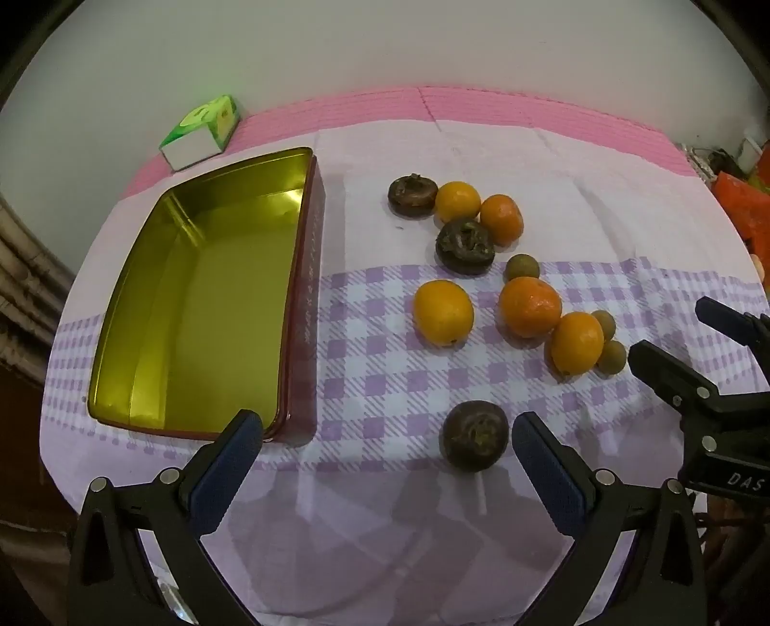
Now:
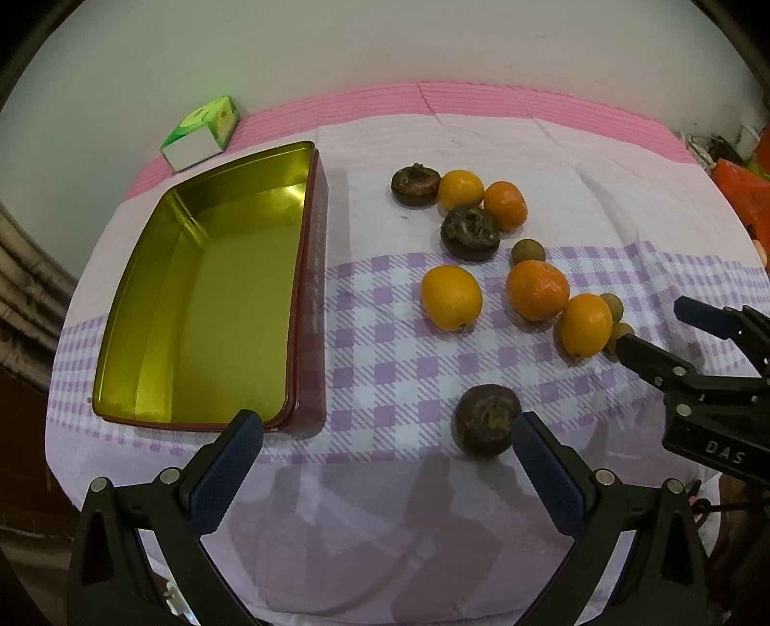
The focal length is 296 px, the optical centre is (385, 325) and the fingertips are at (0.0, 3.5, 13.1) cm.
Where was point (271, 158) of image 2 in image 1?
[270, 163]
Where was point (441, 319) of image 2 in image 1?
[432, 333]
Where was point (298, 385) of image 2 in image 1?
[290, 395]
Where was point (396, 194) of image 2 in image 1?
[393, 203]
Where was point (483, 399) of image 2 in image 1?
[471, 416]
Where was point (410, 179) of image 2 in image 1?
[407, 189]
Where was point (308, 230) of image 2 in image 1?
[303, 238]
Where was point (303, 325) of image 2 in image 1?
[296, 335]
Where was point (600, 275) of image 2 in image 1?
[595, 291]
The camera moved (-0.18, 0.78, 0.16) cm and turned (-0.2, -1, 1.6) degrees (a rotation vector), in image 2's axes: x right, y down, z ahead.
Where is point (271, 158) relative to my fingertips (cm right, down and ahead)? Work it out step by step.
Same point in image 1: (270, 163)
Lens distortion: too large to triangulate
Depth by eye ≈ 24.1 cm
Right of the camera ≈ -11.2 cm
Down from the camera ≈ -16.3 cm
Offset = (right, down, depth) − fingertips = (-11.2, -16.3, 24.1) − (0.0, 3.5, 13.1) = (-11.2, -19.8, 11.0) cm
Would closing now pinch that exact spot? no
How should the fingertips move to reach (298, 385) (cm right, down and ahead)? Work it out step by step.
Same point in image 1: (290, 395)
Lens distortion: too large to triangulate
Depth by eye ≈ 13.8 cm
Right of the camera ≈ -4.2 cm
Down from the camera ≈ 2.9 cm
Offset = (right, down, depth) − fingertips = (-4.2, 2.9, 13.8) − (0.0, 3.5, 13.1) = (-4.2, -0.6, 0.7) cm
Would closing now pinch that exact spot? maybe
